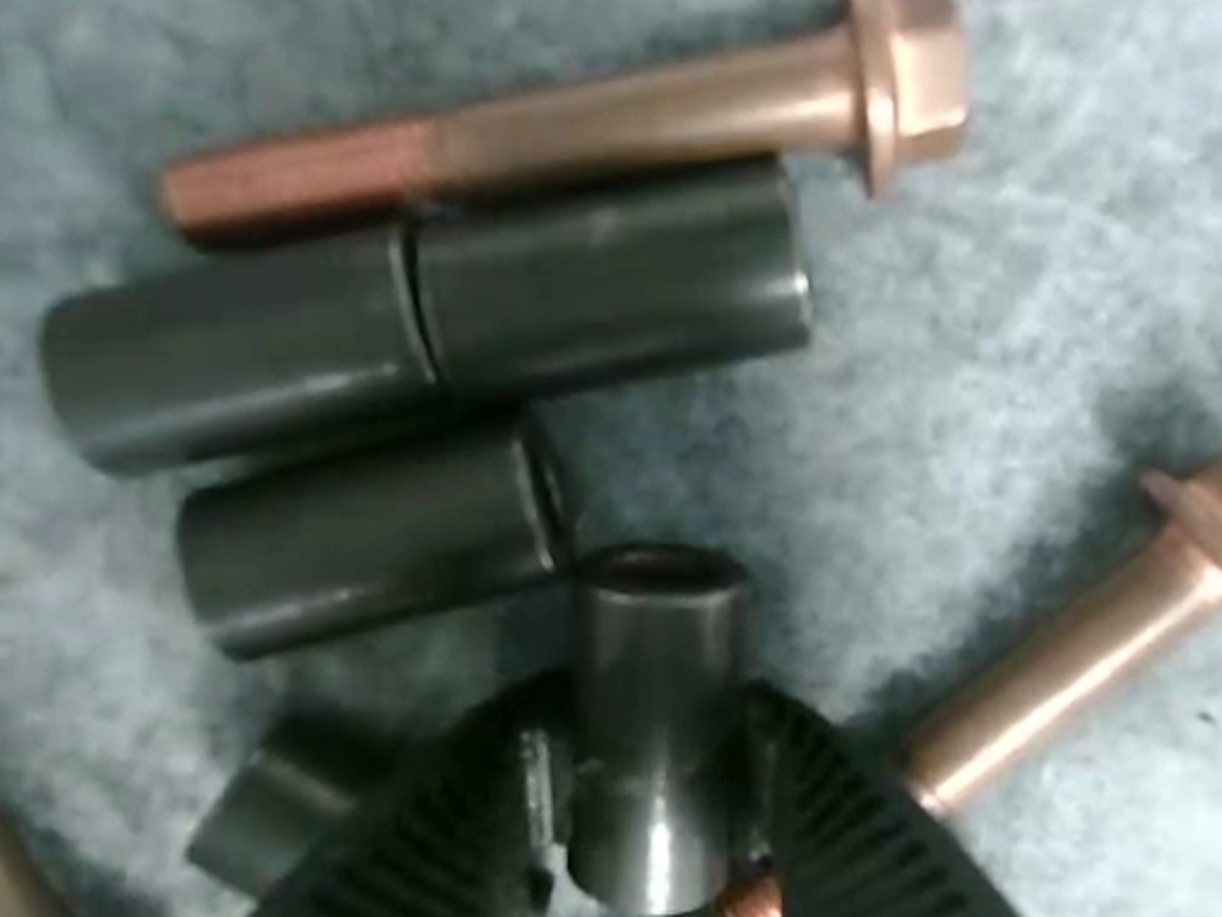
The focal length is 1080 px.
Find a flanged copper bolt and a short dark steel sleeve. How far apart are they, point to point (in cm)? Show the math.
Flanged copper bolt: pixel (566, 123), depth ≈ 9.4 cm
Short dark steel sleeve: pixel (655, 629), depth ≈ 9.8 cm
Gap across the image ≈ 4.5 cm
Depth gap = 9.8 - 9.4 = 0.4 cm
Distance = √(gap across the image² + depth gap²) = √(4.5² + 0.4²) = 4.5 cm
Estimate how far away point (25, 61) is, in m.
0.10
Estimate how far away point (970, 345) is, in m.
0.11
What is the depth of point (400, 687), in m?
0.12
